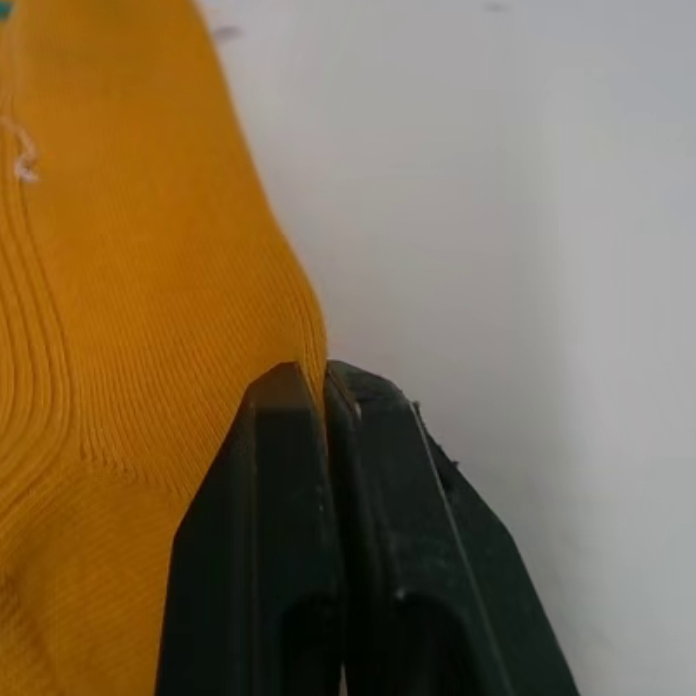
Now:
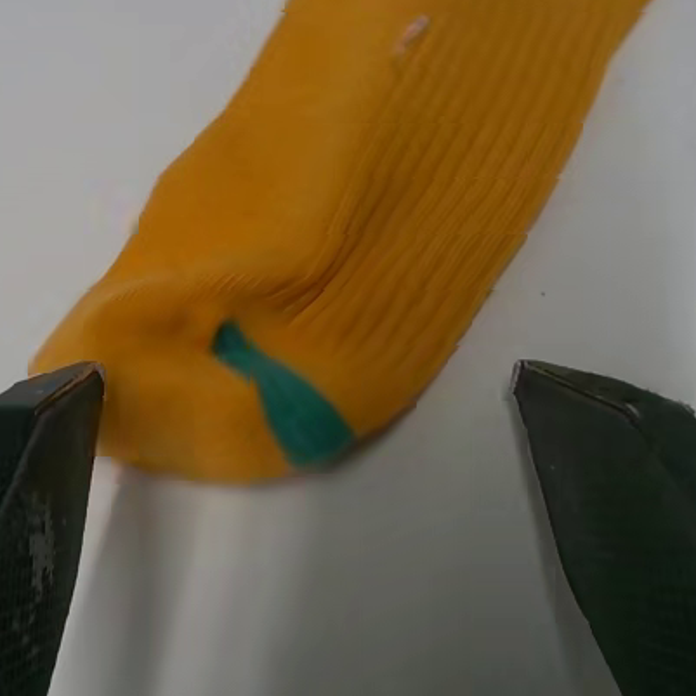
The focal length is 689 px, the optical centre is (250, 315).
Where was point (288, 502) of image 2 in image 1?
out of view
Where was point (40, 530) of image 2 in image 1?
on the gripper
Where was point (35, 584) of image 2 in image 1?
on the gripper
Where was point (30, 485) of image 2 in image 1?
on the gripper
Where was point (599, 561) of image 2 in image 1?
on the gripper
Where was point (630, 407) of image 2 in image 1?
on the gripper
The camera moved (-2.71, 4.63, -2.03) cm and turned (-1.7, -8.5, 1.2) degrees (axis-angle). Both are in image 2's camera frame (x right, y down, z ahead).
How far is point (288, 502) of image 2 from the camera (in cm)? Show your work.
Match in image 1: out of view, so can't triangulate
Depth ≈ 10.9 cm
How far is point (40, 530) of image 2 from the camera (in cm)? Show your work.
Match in image 1: it moves with the camera, so can't triangulate
Depth ≈ 7.4 cm
